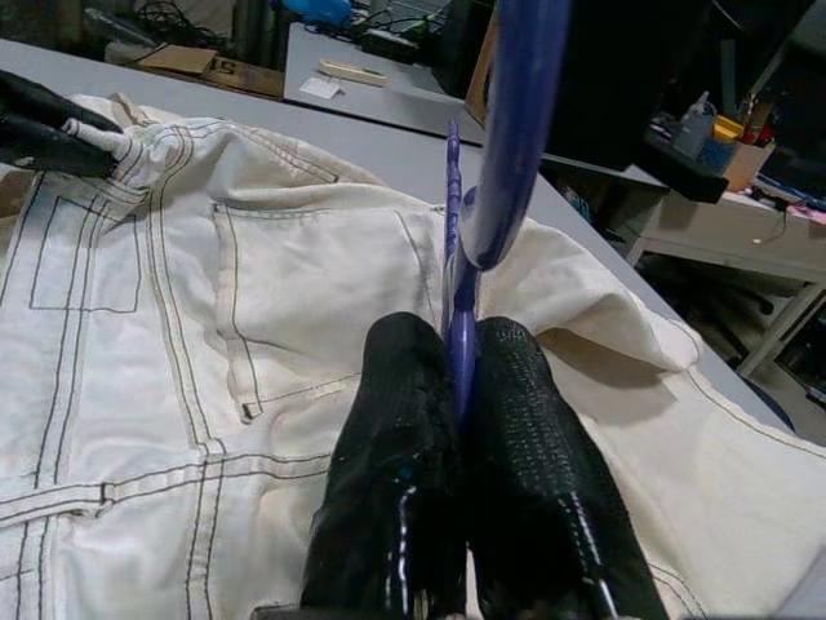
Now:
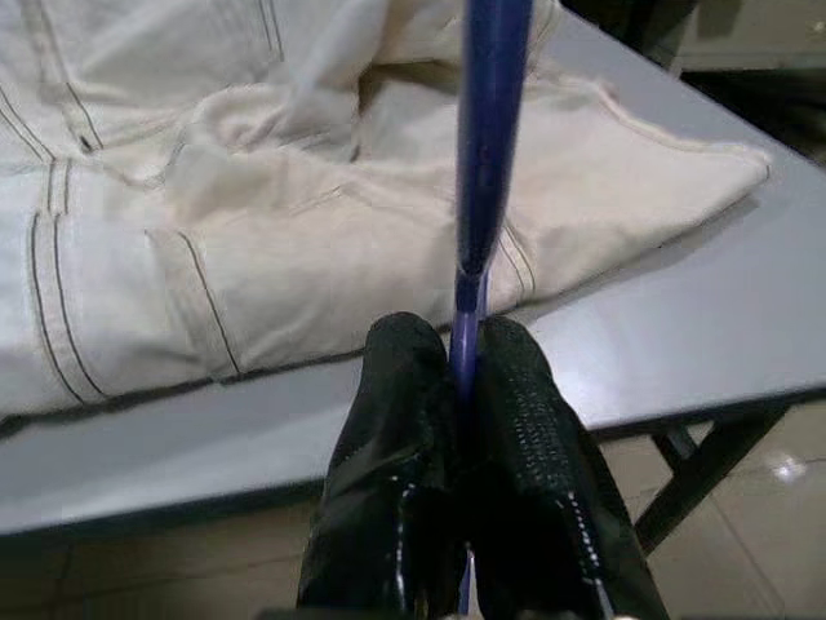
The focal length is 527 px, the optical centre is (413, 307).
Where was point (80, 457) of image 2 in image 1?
out of view
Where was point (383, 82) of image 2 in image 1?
hidden
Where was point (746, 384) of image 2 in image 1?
out of view
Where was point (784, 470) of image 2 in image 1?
out of view
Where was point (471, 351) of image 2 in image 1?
on the gripper
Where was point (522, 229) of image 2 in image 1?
hidden
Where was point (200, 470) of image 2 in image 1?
out of view
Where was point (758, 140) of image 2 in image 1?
[705, 349]
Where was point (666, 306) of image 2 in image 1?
hidden
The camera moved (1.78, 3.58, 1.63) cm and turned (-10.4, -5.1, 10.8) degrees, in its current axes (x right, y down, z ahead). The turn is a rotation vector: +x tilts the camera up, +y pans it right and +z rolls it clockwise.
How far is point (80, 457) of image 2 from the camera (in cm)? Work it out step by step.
Match in image 1: out of view, so can't triangulate
Depth by eye ≈ 15.7 cm
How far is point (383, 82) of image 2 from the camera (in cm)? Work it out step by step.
Match in image 1: hidden, so can't triangulate
Depth by eye ≈ 34.1 cm
